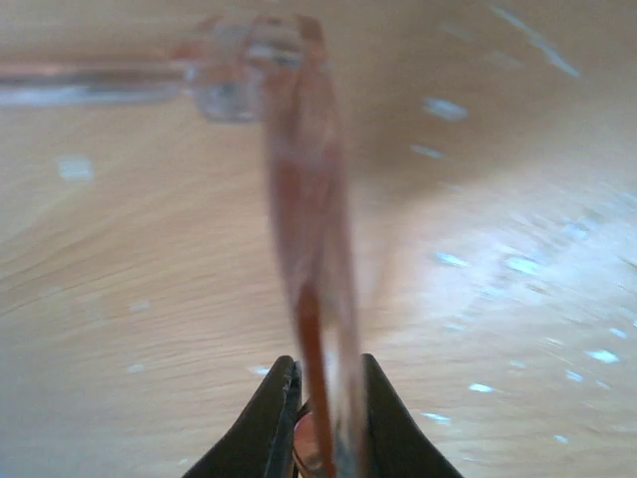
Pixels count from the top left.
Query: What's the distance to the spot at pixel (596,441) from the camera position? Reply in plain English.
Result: Roughly 13.6 cm.
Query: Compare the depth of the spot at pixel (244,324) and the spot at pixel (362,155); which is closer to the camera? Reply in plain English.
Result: Looks like the spot at pixel (362,155).
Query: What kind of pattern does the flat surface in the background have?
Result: Wood grain with scattered pale flecks
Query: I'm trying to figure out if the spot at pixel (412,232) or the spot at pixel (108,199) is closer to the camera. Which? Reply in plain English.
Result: Closer: the spot at pixel (412,232)
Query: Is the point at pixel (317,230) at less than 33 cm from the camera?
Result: yep
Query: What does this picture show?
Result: A blurry, translucent reddish-brown object is held between dark gripper fingers above a wood-grained surface.
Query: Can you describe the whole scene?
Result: A close-up, out-of-focus view shows a see-through reddish-brown object rising from between two dark gripper fingers at the bottom, with a thin arm-like part extending to the left near the top. Behind it is a light brown wood-grained surface with scattered pale marks, a shadowed area toward the top and brighter reflections toward the right.
